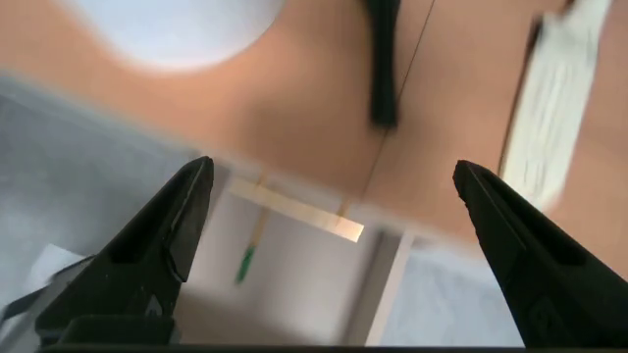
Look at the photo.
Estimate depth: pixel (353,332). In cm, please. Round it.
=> 56 cm
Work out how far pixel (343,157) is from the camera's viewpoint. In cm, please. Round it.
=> 23 cm
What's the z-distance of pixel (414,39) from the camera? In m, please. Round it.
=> 0.25 m
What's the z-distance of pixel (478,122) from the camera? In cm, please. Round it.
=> 24 cm
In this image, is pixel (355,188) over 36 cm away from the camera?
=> no
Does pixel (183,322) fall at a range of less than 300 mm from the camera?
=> no
